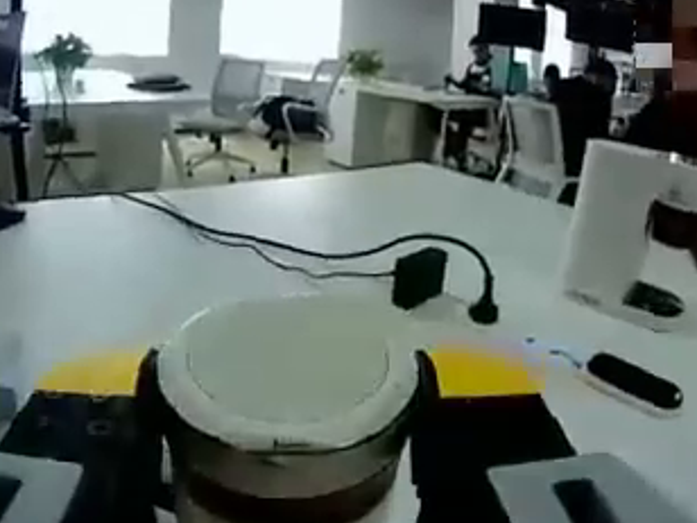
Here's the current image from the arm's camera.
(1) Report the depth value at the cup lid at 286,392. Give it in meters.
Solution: about 0.095 meters
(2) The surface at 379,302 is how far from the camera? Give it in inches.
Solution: about 23.3 inches
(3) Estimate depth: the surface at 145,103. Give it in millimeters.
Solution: about 2133 millimeters
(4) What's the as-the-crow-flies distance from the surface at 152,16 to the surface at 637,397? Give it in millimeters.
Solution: about 5172 millimeters
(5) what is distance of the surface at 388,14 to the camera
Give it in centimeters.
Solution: about 550.9 centimeters
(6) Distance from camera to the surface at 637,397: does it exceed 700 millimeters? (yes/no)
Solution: no
